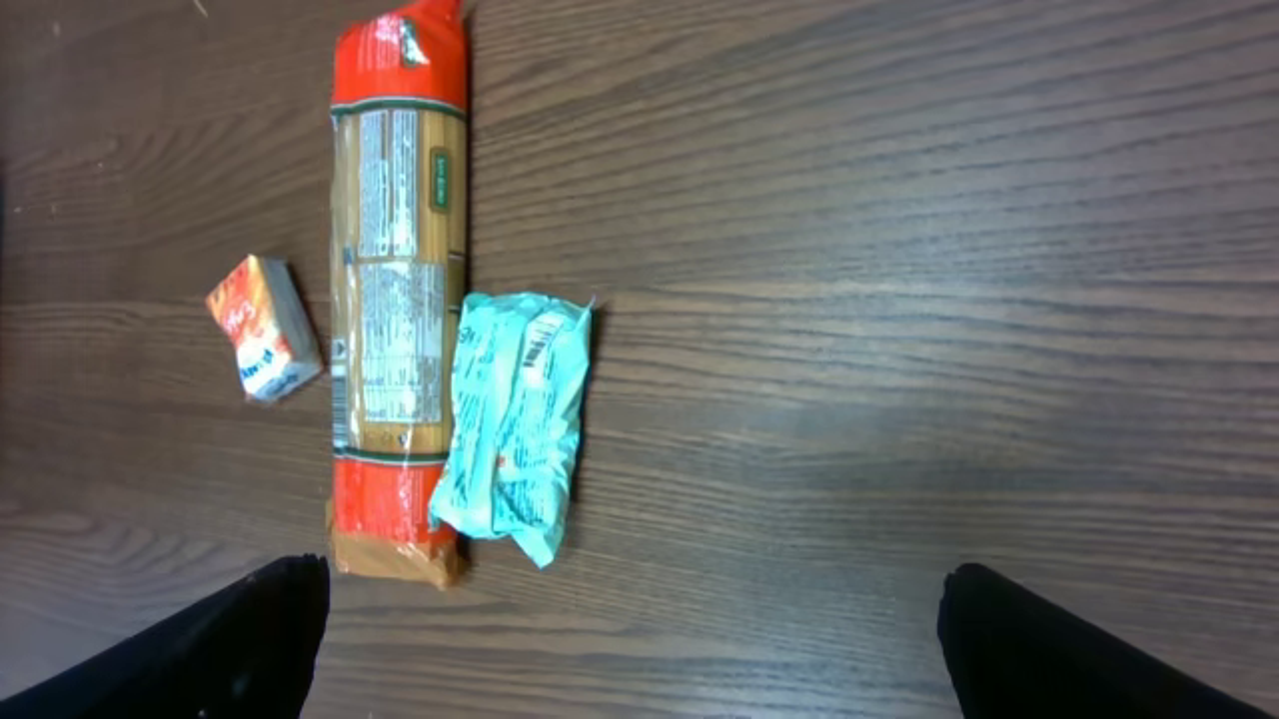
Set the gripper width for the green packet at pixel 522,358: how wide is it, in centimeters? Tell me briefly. I'd estimate 6.1 cm.
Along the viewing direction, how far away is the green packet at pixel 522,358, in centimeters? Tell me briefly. Depth: 31.0 cm.
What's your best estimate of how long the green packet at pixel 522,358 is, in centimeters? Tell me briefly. It's about 11.9 cm long.
